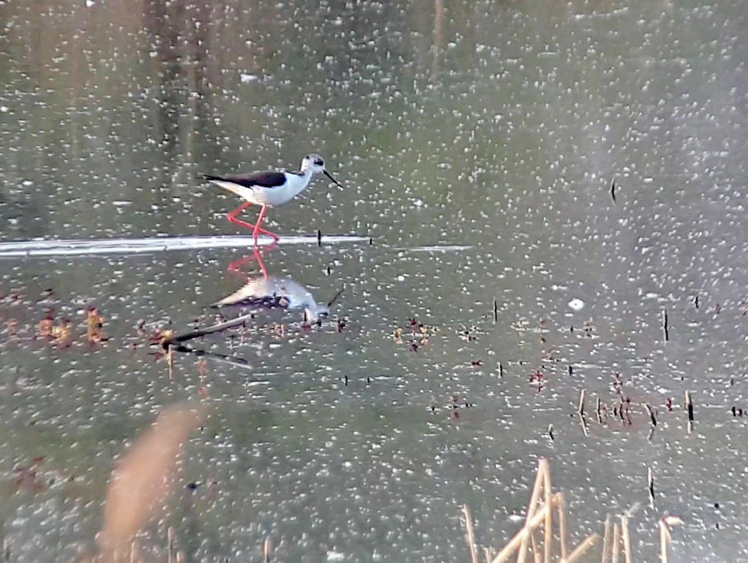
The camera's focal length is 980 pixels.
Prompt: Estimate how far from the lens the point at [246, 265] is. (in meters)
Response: 2.28 metres.

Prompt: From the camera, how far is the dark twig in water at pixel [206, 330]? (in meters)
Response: 2.25 metres.

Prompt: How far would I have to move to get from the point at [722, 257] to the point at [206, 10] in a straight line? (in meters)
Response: 1.35 metres.

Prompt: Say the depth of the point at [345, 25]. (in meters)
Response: 2.35 metres.

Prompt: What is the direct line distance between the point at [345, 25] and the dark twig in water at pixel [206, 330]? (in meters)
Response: 0.80 metres.

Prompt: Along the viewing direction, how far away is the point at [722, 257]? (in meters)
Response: 2.29 metres.

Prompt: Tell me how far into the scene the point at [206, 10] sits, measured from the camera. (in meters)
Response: 2.34 metres.

